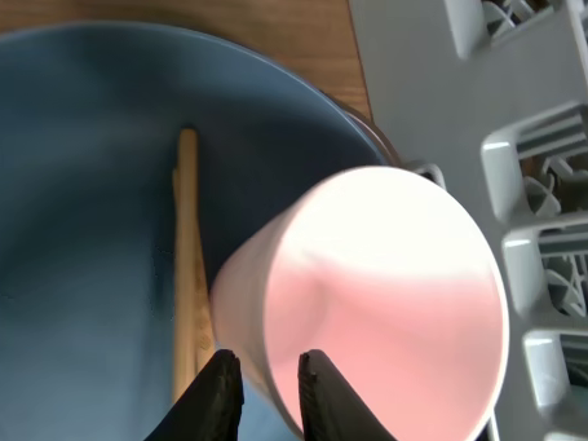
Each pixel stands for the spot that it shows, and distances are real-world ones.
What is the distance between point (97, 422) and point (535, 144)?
0.196 metres

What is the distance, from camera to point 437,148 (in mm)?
202

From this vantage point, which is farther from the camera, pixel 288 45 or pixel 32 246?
pixel 288 45

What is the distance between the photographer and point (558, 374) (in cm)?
17.0

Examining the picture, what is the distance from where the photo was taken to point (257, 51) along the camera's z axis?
0.207 meters

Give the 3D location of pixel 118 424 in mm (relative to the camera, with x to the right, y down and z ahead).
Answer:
(-65, 76, 150)

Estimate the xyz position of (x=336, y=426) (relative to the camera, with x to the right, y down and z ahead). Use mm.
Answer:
(6, 30, 62)

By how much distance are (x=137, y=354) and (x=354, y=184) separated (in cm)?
10.8

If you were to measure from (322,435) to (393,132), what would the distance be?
182 millimetres

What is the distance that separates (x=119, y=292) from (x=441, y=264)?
116 millimetres

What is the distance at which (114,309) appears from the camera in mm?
156

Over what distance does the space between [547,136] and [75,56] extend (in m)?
0.167

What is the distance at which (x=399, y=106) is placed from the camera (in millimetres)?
218

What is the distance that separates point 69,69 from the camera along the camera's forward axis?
0.410 feet

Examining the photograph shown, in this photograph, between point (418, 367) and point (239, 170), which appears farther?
point (239, 170)

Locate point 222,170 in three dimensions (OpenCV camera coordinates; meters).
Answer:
(-0.030, -0.021, 0.174)

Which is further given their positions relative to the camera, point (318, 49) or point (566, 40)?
point (318, 49)

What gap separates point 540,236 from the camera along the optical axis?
0.582ft

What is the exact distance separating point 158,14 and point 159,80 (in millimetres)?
62

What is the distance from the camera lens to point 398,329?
144mm

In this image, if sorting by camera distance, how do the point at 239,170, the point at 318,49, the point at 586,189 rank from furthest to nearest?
the point at 586,189 → the point at 318,49 → the point at 239,170

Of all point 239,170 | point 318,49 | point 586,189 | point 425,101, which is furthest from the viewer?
point 586,189

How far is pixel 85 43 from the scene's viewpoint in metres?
0.122
